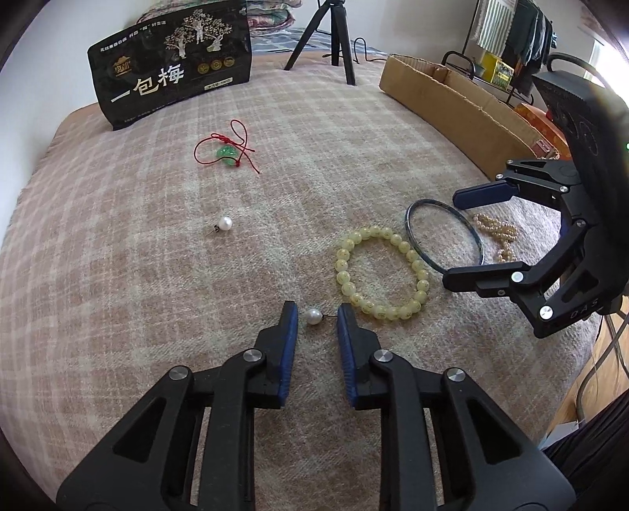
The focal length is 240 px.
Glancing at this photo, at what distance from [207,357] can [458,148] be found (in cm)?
31.4

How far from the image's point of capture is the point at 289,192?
6.59 inches

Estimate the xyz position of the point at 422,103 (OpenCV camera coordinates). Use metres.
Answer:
(0.137, -0.184, 0.248)

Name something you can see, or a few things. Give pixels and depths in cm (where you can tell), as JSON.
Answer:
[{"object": "yellow bead bracelet", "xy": [342, 267]}, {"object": "blanket", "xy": [118, 275], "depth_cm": 11.9}, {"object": "white pearl earring", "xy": [313, 317], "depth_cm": 12.1}, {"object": "black snack bag", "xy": [169, 71], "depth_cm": 21.9}]

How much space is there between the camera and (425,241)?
0.505 ft

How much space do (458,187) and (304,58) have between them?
440mm

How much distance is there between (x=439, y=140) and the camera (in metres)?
0.236

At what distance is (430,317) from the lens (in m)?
0.125

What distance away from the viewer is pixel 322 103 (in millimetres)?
259

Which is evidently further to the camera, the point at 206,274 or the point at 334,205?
the point at 334,205

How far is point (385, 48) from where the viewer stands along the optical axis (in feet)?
4.478

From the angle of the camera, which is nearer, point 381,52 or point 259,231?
point 259,231

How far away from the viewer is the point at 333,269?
0.454 feet

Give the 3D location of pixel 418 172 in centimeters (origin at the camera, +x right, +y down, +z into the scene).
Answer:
(9.1, -6.7, 19.5)

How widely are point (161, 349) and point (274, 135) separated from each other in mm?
196

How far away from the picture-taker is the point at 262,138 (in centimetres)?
20.4

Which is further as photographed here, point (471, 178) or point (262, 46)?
point (262, 46)

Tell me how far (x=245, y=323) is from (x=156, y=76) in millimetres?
337
